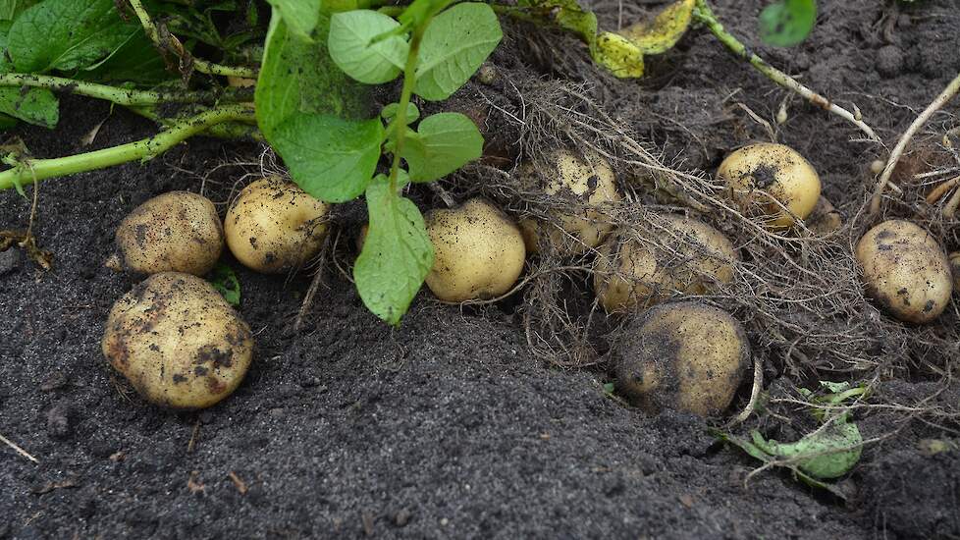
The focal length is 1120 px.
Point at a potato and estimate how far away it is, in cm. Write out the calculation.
Position in the image: (178, 341)
Opposite edges: (113, 307), (242, 376)
Size in pixels = √((242 − 113)² + (376 − 307)²) = 146 px
Real size ≈ 7.1 cm
Depth = focal length × real size ÷ size in pixels = 1120 × 7.1 ÷ 146 = 54.5 cm
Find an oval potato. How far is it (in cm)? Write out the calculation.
Position in the image: (905, 270)
Opposite edges: (874, 227), (937, 316)
Size in pixels = √((937 − 874)² + (316 − 227)²) = 109 px
Real size ≈ 6.1 cm
Depth = focal length × real size ÷ size in pixels = 1120 × 6.1 ÷ 109 = 62.7 cm
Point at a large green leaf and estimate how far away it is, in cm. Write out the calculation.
Position in the image: (393, 253)
Opposite edges: (385, 177), (391, 322)
Size in pixels = √((391 − 385)² + (322 − 177)²) = 145 px
Real size ≈ 6.7 cm
Depth = focal length × real size ÷ size in pixels = 1120 × 6.7 ÷ 145 = 51.8 cm
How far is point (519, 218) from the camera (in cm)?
60.8
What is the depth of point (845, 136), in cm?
71.1
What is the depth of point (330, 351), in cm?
57.3
